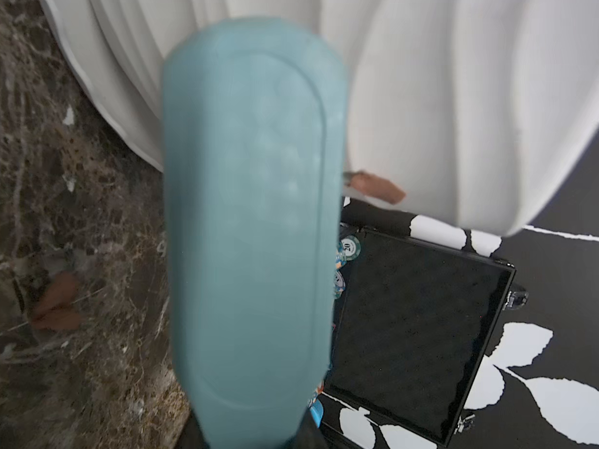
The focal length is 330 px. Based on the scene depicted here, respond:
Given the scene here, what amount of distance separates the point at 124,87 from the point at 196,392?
0.377 feet

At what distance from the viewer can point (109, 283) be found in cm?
17.5

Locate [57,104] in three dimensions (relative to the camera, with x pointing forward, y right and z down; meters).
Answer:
(0.128, -0.106, -0.050)

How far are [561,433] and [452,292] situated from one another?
235mm

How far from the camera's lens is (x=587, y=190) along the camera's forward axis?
1.551ft

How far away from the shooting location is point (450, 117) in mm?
78

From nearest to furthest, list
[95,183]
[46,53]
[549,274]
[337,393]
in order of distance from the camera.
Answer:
[46,53]
[95,183]
[549,274]
[337,393]

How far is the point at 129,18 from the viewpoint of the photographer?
0.098 m

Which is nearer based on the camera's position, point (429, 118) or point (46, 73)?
point (429, 118)

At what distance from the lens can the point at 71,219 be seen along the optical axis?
0.145 m

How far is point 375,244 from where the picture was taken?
1.821ft

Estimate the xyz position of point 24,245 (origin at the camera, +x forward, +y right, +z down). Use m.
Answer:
(0.128, -0.124, 0.009)

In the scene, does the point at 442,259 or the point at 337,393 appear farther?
the point at 337,393

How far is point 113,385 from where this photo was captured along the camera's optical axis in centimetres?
19.7

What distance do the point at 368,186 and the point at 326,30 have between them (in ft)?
0.141

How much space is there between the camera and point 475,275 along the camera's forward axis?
51.7 centimetres

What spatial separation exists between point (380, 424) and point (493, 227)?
668 mm

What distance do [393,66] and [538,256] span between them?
0.530 m

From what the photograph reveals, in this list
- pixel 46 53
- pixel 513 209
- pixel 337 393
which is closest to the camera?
pixel 513 209

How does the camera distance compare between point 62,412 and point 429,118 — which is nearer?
point 429,118

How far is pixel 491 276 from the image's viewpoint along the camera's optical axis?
0.511 metres

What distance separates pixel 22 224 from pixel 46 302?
0.133 ft

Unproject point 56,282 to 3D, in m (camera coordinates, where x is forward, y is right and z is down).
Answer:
(0.146, -0.122, 0.027)
